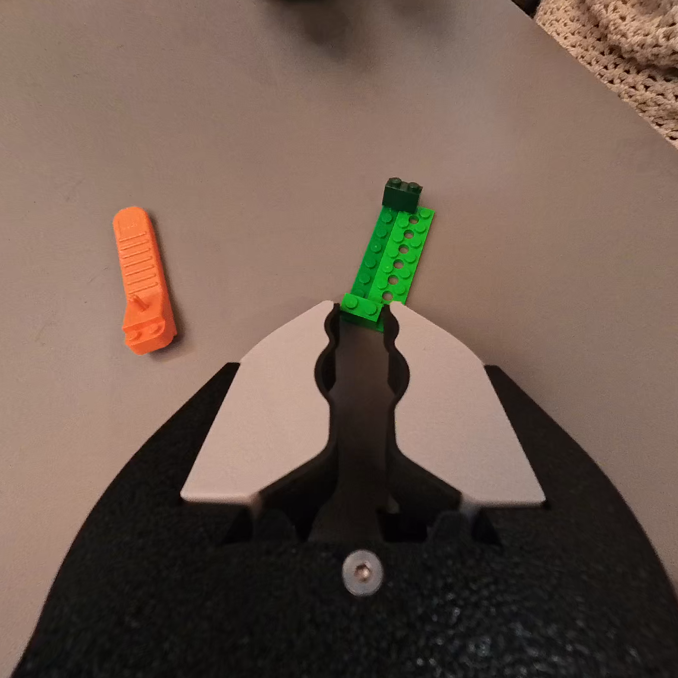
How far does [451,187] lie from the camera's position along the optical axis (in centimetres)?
16.7

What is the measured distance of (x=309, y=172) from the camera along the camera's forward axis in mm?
175

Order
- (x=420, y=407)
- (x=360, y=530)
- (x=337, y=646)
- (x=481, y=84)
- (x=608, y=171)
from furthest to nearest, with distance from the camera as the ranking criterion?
(x=481, y=84)
(x=608, y=171)
(x=360, y=530)
(x=420, y=407)
(x=337, y=646)

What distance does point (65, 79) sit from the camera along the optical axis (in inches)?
7.98

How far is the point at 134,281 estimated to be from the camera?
156 mm

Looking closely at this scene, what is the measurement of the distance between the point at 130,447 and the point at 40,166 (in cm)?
15.5

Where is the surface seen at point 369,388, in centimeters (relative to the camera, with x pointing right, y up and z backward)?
(1.3, -2.0, -14.3)

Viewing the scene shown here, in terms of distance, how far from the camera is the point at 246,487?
0.216 feet

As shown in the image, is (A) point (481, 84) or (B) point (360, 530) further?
(A) point (481, 84)

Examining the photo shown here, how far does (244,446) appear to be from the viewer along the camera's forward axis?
0.074 metres

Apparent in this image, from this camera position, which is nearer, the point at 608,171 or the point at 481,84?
the point at 608,171

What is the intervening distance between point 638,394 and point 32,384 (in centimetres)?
24.8

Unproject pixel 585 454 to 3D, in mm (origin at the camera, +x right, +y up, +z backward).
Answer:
(51, -24, -69)

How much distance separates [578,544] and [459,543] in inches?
0.77

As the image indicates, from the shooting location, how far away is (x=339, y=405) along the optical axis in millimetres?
142

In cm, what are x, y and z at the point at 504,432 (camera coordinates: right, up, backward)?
(3.6, -2.0, -7.4)

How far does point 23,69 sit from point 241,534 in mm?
287

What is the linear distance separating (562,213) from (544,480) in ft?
0.475

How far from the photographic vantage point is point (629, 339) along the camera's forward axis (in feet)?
0.458

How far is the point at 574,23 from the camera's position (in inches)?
8.86

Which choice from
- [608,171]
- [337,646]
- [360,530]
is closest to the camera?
[337,646]

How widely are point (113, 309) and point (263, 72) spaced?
15.3cm

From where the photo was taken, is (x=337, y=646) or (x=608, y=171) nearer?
(x=337, y=646)
